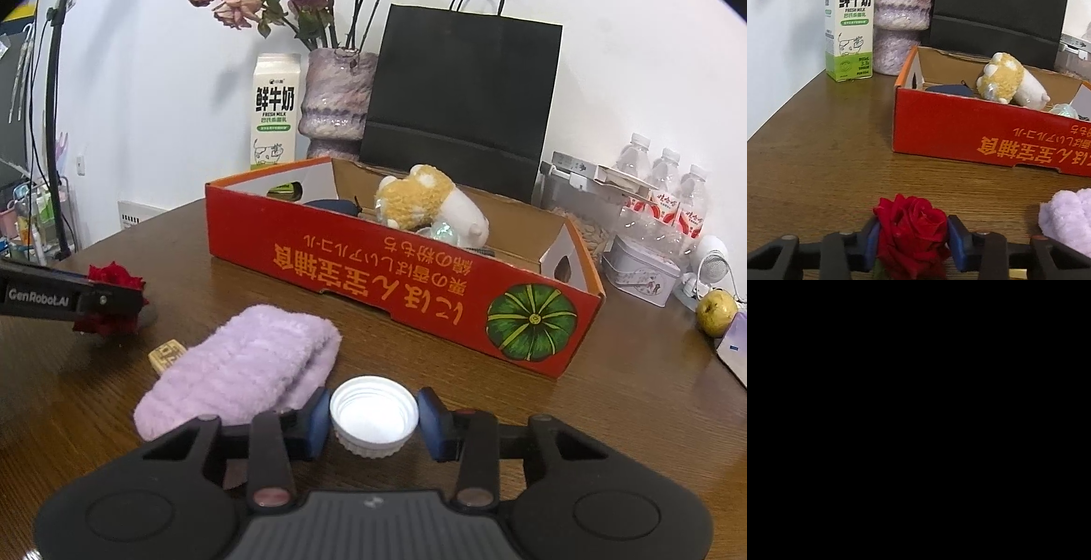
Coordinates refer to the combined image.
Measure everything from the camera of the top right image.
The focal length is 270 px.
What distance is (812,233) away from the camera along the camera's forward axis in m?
0.174

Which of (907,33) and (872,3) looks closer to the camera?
(872,3)

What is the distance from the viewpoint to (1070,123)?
236 mm

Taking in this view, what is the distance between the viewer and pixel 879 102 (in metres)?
0.388

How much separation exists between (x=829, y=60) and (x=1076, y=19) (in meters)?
0.580

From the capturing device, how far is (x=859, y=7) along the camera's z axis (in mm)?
404

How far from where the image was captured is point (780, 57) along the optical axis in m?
0.598

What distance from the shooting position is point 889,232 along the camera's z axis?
128 millimetres

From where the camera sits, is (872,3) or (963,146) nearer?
(963,146)

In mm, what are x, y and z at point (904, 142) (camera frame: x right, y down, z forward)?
(-14, 3, 265)

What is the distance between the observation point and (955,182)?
24.3 cm

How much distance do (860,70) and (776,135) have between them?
230 millimetres

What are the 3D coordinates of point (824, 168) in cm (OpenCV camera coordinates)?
(-9.1, 2.7, 24.0)

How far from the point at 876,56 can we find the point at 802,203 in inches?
14.58

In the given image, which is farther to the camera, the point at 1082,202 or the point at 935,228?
the point at 1082,202

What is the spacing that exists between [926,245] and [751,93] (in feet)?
2.424

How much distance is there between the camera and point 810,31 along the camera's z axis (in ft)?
1.859
